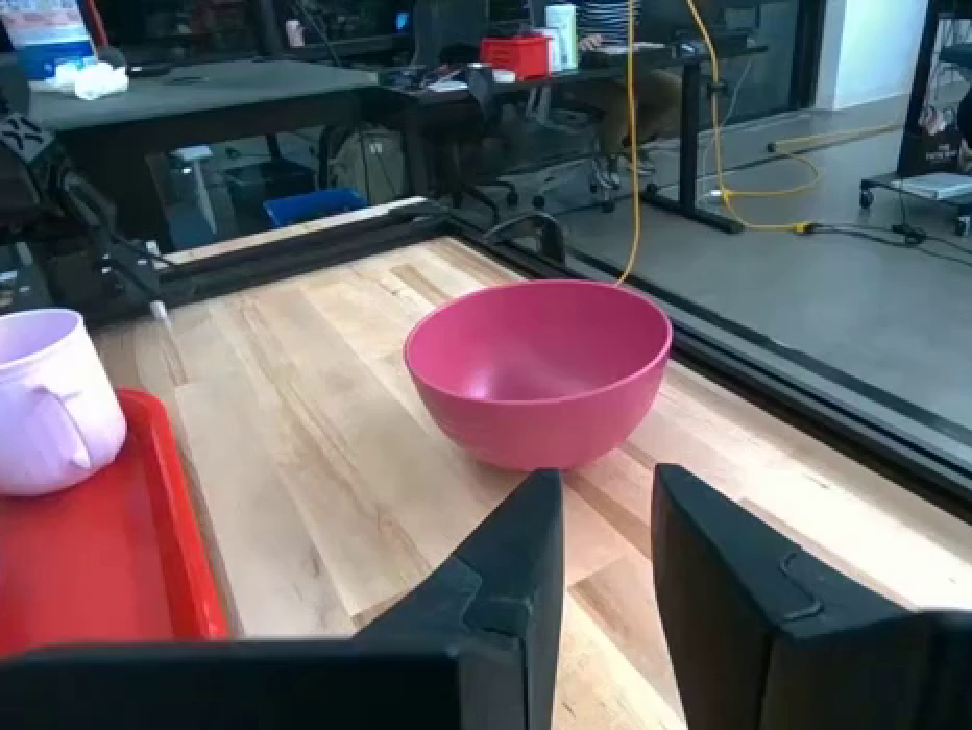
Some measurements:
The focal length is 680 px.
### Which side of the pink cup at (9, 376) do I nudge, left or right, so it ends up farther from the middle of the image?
Right

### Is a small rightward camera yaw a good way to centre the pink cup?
No

